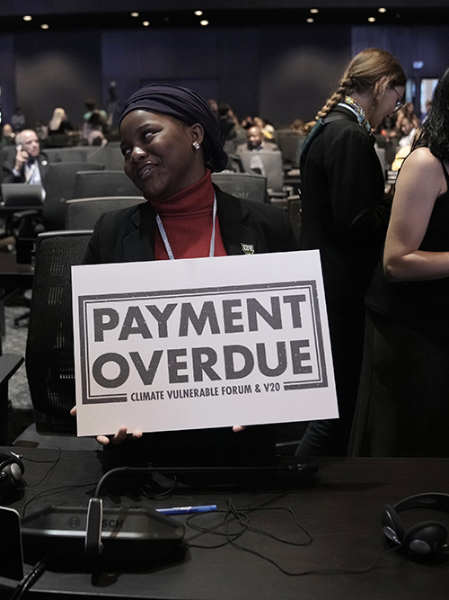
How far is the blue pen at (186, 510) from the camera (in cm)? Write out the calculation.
Edges: (157, 512), (217, 507)
Physical size parallel to the image plane ~ 9.7 cm
Size in pixels = sqrt((217 - 157)**2 + (512 - 507)**2) = 60 px
Focal length ~ 790 px
Depth = focal length * physical size / size in pixels = 790 * 9.7 / 60 = 127.7 cm
